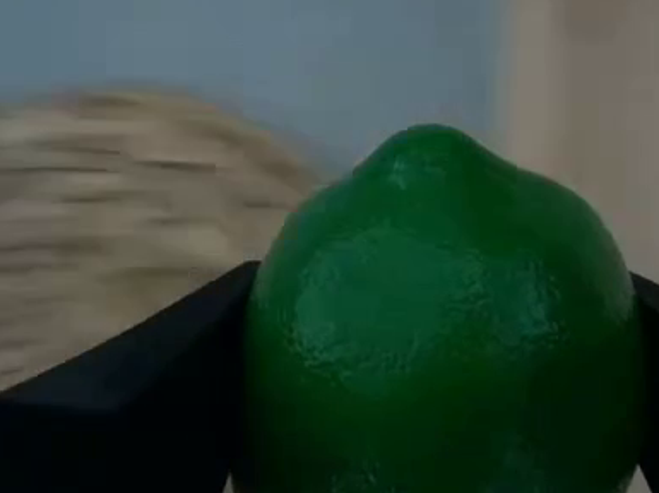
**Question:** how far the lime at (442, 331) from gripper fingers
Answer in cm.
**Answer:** 4.1

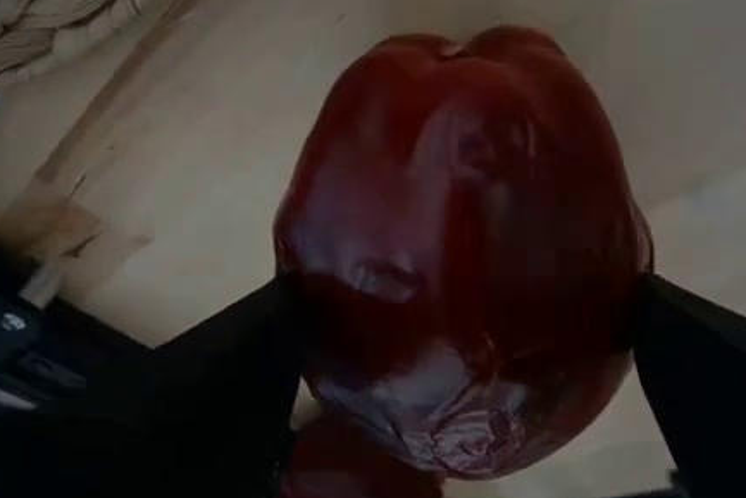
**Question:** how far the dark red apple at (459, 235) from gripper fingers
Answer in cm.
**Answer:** 2.8

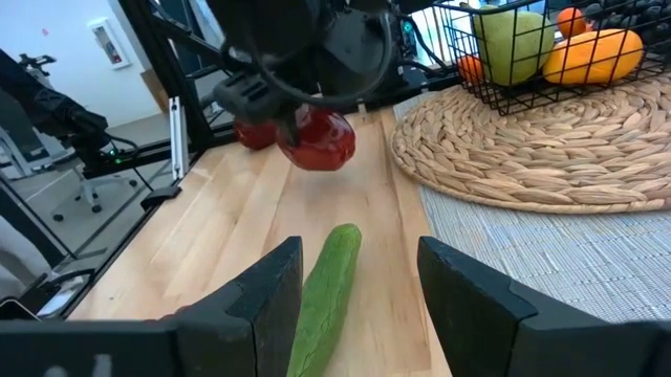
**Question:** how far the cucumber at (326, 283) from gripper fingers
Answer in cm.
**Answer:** 13.2

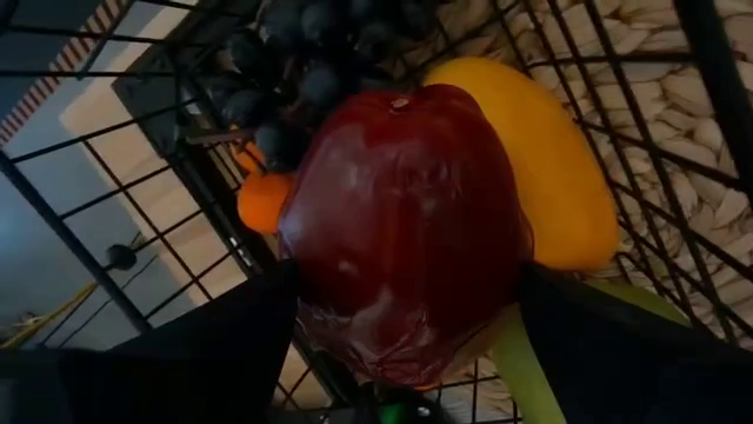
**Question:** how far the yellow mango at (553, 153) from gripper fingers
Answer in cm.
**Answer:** 8.1

